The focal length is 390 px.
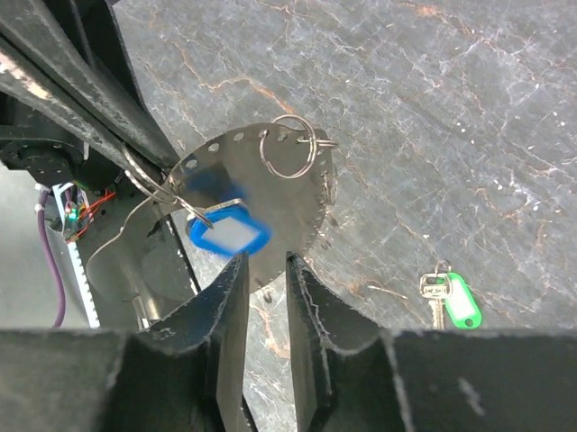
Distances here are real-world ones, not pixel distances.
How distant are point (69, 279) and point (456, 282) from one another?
398 mm

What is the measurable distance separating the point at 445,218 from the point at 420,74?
5.67 inches

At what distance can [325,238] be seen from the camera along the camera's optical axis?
1.206 feet

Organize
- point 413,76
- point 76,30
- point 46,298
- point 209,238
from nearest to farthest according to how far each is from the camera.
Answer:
1. point 76,30
2. point 209,238
3. point 413,76
4. point 46,298

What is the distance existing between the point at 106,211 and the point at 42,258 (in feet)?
0.34

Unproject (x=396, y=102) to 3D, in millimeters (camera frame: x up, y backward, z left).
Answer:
(110, -381, -104)

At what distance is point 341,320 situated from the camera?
8.4 cm

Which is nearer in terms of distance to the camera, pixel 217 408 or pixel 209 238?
pixel 217 408

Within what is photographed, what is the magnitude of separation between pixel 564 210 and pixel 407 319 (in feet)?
0.51

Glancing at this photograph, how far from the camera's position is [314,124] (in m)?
0.40

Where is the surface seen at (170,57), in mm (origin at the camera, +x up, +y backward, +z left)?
(192, -465, 143)

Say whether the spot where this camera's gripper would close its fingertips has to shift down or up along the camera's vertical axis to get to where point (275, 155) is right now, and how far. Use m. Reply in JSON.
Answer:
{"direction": "up", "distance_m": 0.040}

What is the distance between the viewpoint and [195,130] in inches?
16.99

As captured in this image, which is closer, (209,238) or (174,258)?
(209,238)

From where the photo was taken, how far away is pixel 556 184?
0.33 m

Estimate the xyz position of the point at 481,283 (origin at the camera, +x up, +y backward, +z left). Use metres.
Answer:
(-0.056, -0.327, -0.159)

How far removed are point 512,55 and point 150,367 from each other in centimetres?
42.5

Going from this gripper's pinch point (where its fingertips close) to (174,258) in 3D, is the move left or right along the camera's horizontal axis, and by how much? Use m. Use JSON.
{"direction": "left", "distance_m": 0.110}

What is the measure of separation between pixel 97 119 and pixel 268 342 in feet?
0.95

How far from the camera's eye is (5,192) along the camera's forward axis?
47.9 centimetres

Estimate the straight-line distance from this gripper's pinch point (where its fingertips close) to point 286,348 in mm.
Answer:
229

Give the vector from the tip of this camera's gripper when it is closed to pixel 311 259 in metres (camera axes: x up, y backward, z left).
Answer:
(-0.024, -0.217, -0.029)

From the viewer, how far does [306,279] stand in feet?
0.37

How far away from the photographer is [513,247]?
1.074ft

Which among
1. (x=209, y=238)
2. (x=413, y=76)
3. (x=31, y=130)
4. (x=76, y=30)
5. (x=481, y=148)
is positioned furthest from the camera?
(x=413, y=76)

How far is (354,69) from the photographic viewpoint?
40.0 cm

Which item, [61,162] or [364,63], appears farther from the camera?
[364,63]
